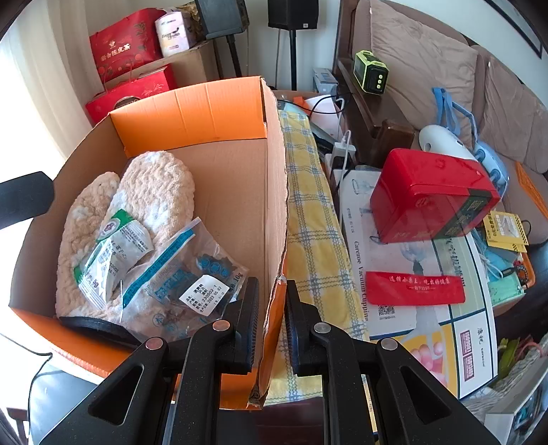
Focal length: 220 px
How far does the camera sit from the spot at (152, 248) in cm? No need to be exact. -> 16cm
Is the spot at (278, 40) farther from the camera than the spot at (358, 242), or is it the other way around? -> The spot at (278, 40)
please estimate depth for the spot at (439, 160)
I need it in cm. No need to be exact. -> 22cm
Depth reading at the spot at (412, 258) in cm? No need to be exact. -> 27cm
Between the spot at (152, 248) and the spot at (358, 242), how far is it in cm? No need to be exact. -> 25cm
